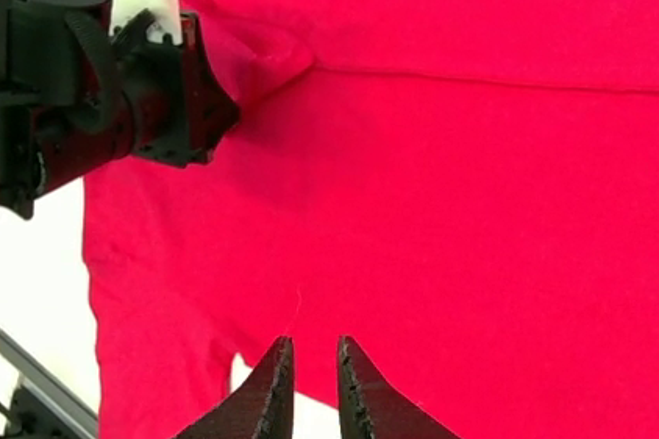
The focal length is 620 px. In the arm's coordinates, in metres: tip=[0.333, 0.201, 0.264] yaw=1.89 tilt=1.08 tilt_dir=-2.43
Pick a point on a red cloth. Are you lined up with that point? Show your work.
Red cloth: at (514, 163)
Going straight down, the gripper lands at: (576, 317)
Gap right in the image ≈ -0.033 m
Gap up in the image ≈ 0.094 m
Image right, in the arm's axes = (cos(yaw), sin(yaw)) = (cos(1.89), sin(1.89)) = (-0.314, 0.949)
Image up, in the arm's axes = (-sin(yaw), cos(yaw)) = (-0.949, -0.314)
Move = gap right · image right + gap up · image up = -0.033 · (-0.314, 0.949) + 0.094 · (-0.949, -0.314) = (-0.079, -0.061) m
New position = tip + move = (0.333, 0.201) + (-0.079, -0.061) = (0.254, 0.140) m
Length of the move = √((-0.079)² + (-0.061)²) = 0.100 m
Lined up (within 0.02 m)? 0.100 ≥ 0.02, so no
